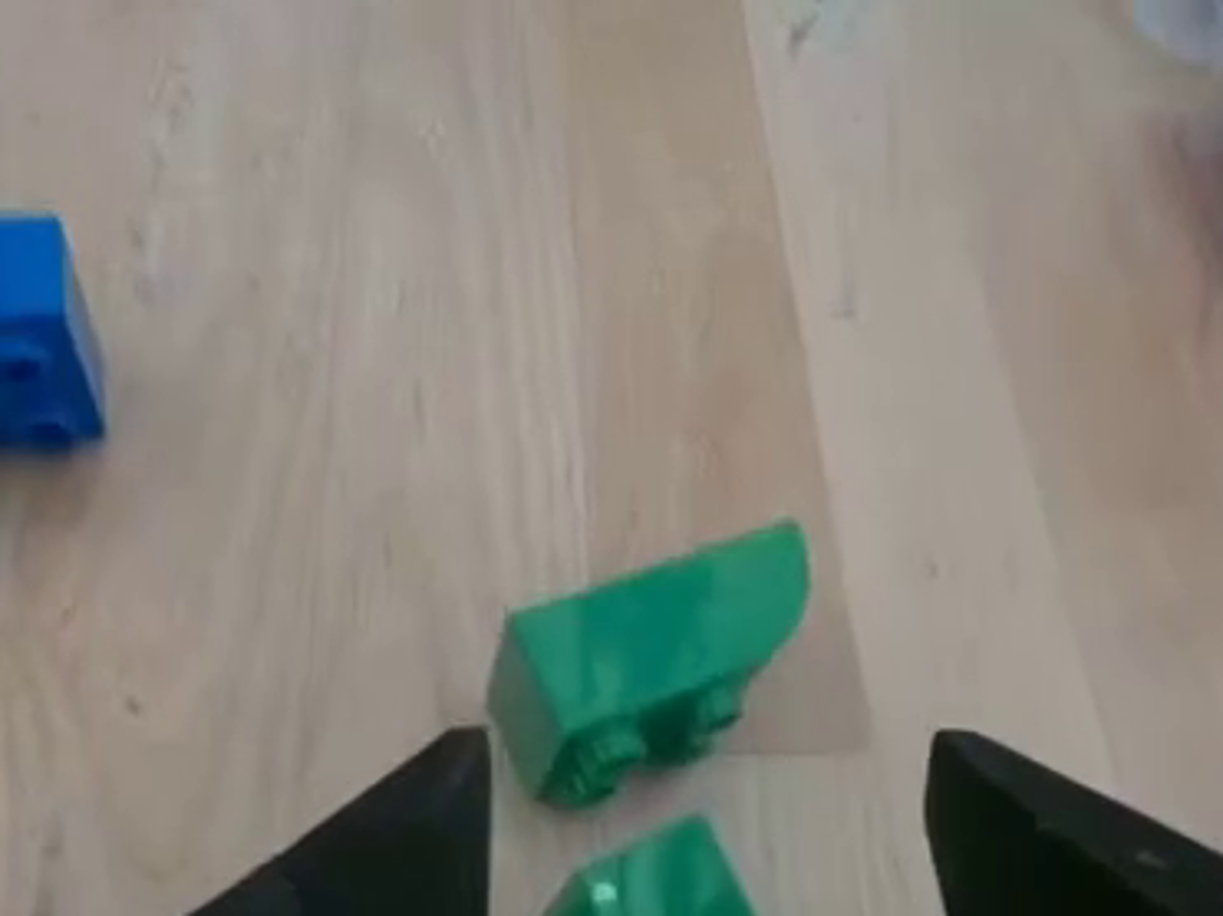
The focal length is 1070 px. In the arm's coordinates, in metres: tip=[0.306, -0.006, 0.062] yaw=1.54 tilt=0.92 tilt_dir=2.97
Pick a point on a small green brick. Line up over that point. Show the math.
Small green brick: at (631, 657)
Where the gripper would land: (655, 865)
Error right in the image ≈ -0.004 m
Error up in the image ≈ 0.028 m
Image right, in the arm's axes = (cos(yaw), sin(yaw)) = (cos(1.54), sin(1.54)) = (0.031, 1.000)
Image up, in the arm's axes = (-sin(yaw), cos(yaw)) = (-1.000, 0.031)
Move = error right × image right + error up × image up = -0.004 × (0.031, 1.000) + 0.028 × (-1.000, 0.031) = (-0.028, -0.003) m
Goal = tip + move = (0.306, -0.006) + (-0.028, -0.003) = (0.278, -0.009) m
Distance to move = √((-0.028)² + (-0.003)²) = 0.028 m
Lined up before the move (within 0.02 m)? 0.028 ≥ 0.02, so no
